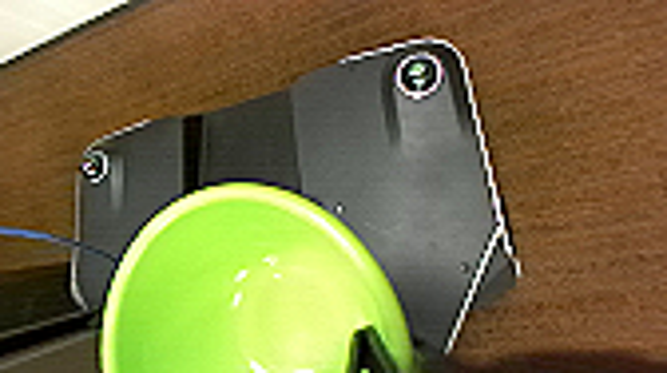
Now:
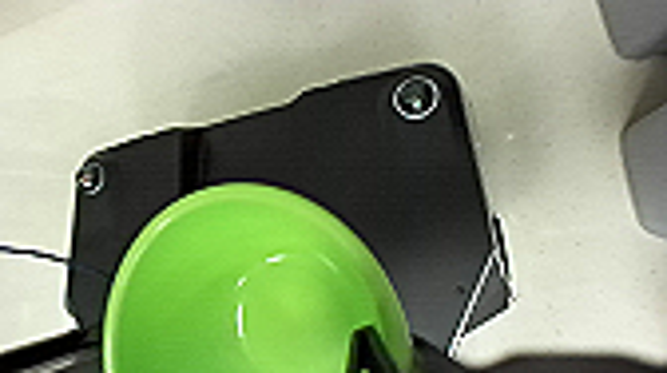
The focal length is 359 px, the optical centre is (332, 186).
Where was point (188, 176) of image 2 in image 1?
[191, 164]
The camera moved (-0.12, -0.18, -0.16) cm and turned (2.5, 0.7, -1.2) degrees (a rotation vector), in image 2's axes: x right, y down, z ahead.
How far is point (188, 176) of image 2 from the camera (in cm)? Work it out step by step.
Match in image 1: (191, 164)
Lens distortion: small
Corrected for the turn = (191, 164) rotated by (-2.5, -0.7, 1.2) degrees = (187, 177)
Disparity in x = 187 − 188 = -1 px, too small to triangulate
Estimated depth ≈ 56.5 cm
